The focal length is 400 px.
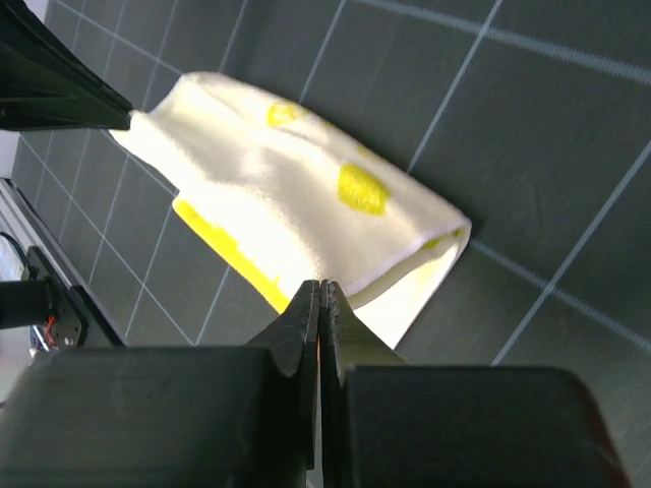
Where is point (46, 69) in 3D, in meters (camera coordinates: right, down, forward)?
(-0.168, -0.104, 0.236)

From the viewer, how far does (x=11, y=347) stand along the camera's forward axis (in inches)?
25.91

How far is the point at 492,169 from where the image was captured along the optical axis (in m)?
0.22

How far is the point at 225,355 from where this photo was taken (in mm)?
35

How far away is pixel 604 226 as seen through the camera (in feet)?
0.63

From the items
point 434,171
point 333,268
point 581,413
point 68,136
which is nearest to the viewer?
point 581,413

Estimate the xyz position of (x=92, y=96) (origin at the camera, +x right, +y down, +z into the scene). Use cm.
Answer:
(-15.4, -9.7, 25.8)

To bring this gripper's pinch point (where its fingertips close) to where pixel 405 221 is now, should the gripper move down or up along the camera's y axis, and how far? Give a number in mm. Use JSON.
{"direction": "up", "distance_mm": 30}

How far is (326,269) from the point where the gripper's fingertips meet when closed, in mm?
31

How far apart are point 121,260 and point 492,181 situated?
0.41 metres

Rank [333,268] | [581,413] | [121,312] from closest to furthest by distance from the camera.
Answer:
1. [581,413]
2. [333,268]
3. [121,312]

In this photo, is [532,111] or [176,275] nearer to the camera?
[532,111]

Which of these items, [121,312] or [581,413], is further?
[121,312]

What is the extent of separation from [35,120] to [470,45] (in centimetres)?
28.0

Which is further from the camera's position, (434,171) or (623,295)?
(434,171)

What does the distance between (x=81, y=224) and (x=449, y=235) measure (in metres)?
0.48

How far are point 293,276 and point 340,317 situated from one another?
8.1 cm

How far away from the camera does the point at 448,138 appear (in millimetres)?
239

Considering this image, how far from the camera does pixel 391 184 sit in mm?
235

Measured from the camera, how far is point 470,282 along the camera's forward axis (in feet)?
0.76

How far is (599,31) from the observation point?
195mm

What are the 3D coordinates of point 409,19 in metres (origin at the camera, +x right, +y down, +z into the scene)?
(0.053, -0.144, 0.253)

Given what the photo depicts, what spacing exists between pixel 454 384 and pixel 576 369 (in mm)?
209

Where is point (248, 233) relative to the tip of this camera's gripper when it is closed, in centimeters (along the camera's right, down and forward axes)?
(-3.8, -2.3, 5.8)

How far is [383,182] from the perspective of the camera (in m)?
0.24

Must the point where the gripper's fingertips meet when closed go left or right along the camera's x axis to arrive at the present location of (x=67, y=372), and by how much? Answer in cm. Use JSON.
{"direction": "left", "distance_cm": 1.9}

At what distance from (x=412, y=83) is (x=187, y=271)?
26.4 cm
